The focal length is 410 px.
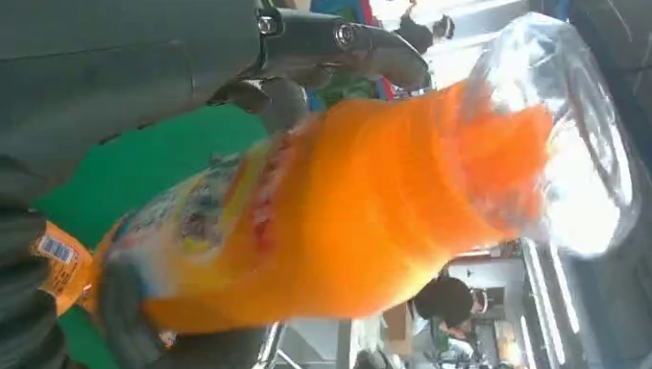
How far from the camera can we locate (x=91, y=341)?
436 millimetres

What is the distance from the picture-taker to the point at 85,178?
48.1 cm

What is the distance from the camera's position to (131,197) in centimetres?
54.4

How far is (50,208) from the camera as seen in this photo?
43.0 centimetres
